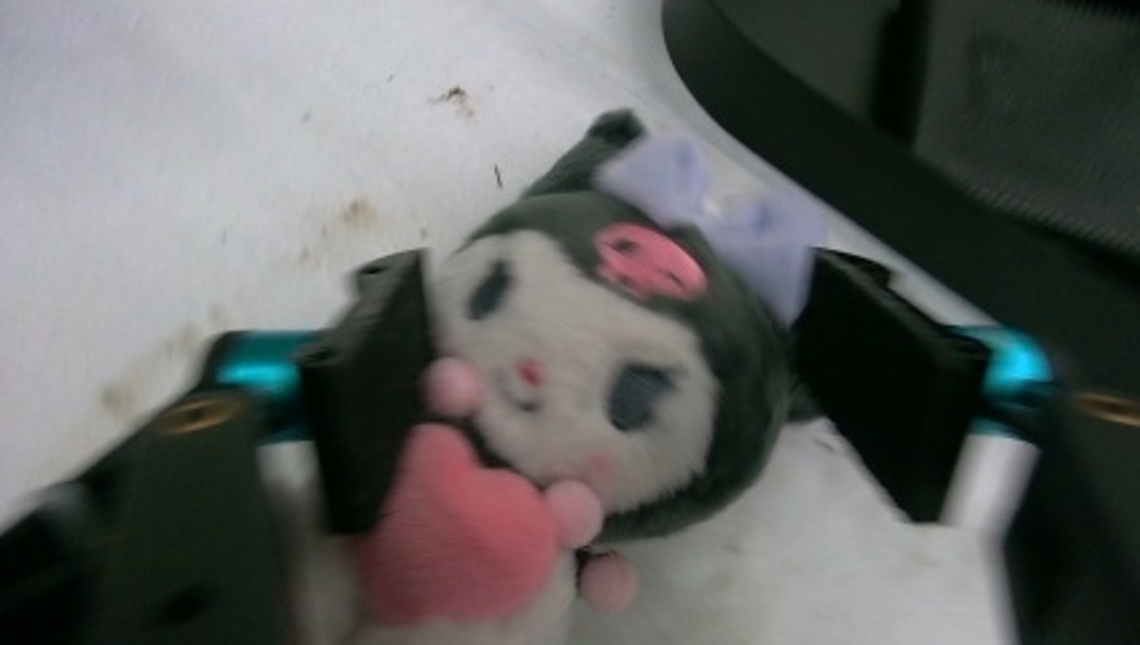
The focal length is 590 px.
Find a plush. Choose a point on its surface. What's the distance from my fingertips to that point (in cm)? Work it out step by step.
Where the fingertips would meet: pixel (615, 356), depth ≈ 11.2 cm
Plush: pixel (619, 294), depth ≈ 8.2 cm
Forward = object depth - fingertip depth = 8.2 - 11.2 = -3.0 cm
Right of the fingertips ≈ -0.2 cm
Down from the fingertips ≈ -1.0 cm
Distance = √(forward² + right² + down²) = √((-3.0)² + (-0.2)² + (-1.0)²) = 3.2 cm
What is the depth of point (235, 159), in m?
0.16
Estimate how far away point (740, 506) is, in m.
0.13
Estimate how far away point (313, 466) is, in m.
0.07
